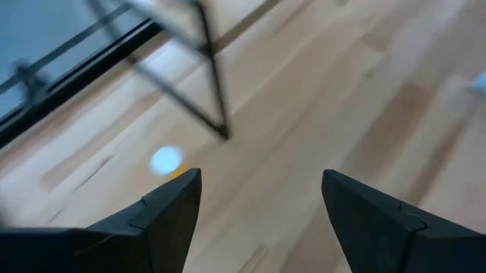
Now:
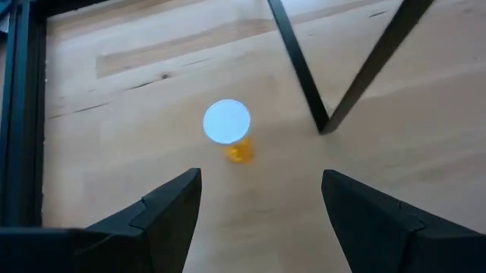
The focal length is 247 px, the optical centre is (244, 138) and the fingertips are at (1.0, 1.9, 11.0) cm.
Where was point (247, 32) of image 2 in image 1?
[147, 104]
